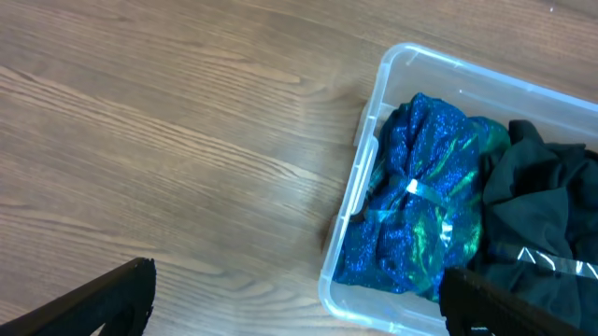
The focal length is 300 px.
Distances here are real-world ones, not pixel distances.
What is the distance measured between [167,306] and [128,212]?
5.25 inches

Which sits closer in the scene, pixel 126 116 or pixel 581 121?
pixel 581 121

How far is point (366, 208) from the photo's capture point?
0.315 meters

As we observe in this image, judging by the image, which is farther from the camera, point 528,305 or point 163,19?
point 163,19

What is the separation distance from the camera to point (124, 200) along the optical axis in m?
0.400

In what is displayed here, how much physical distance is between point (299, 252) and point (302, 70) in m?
0.255

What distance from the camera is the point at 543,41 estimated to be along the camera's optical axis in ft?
1.541

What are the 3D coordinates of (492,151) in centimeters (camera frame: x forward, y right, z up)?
(32.6, 20.8, 1.9)

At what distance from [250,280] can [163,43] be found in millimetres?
350

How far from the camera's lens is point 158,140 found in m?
0.410

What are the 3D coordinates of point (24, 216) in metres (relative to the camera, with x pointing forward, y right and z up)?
(0.390, -0.359, -0.061)

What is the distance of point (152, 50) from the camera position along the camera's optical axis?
16.66 inches

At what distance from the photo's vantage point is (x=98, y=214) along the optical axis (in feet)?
1.298

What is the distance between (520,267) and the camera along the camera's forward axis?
29.6 centimetres

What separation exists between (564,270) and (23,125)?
0.653 m

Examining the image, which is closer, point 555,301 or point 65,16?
point 555,301

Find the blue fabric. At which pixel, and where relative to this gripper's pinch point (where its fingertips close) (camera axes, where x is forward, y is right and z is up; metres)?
[421, 205], offset (0.212, 0.124, -0.004)

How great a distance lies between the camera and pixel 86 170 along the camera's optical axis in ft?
1.313
